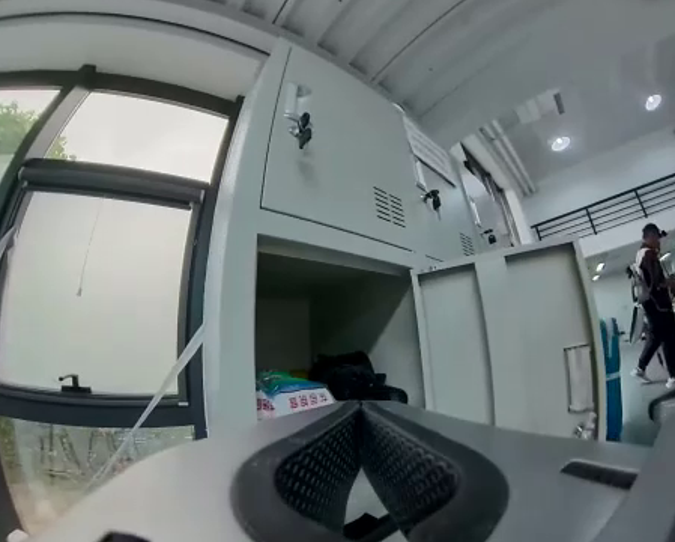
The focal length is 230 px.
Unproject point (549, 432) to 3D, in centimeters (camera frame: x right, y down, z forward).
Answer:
(28.2, 21.2, 18.4)

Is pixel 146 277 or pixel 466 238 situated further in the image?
pixel 146 277

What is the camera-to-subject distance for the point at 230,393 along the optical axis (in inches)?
6.42

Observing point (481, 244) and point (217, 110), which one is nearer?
point (481, 244)

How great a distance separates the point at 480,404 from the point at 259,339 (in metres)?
0.499

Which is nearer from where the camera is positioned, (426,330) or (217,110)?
(426,330)

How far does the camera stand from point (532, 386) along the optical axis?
21.9 cm

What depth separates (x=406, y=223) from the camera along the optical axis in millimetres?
376

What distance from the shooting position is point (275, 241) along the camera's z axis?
9.23 inches

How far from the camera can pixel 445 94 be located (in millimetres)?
1374

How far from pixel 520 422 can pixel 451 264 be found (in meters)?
0.244

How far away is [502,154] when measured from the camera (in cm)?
387.8

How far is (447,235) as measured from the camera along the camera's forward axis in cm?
45.6

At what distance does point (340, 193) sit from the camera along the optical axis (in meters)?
0.304

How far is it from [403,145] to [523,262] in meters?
0.357

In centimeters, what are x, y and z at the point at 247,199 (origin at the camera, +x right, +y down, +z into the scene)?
(-9.3, -7.4, 22.5)

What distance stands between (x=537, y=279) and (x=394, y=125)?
0.441 m

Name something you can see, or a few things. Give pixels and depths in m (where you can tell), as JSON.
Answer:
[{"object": "umbrella", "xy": [351, 374], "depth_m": 0.346}, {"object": "printed packet", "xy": [293, 393], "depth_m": 0.239}, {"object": "person", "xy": [657, 300]}]
